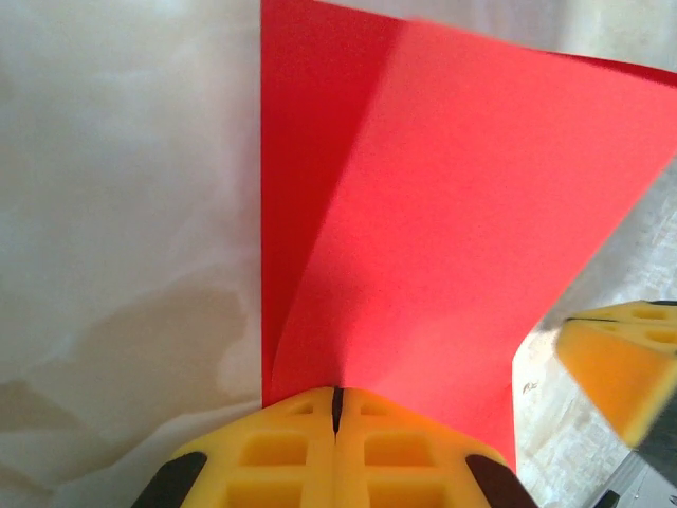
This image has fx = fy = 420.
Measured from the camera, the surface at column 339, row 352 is 85 millimetres away.
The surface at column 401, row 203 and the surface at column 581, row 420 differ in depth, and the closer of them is the surface at column 401, row 203.
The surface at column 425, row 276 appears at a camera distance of 93 millimetres.
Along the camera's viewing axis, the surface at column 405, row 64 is 68 millimetres out.
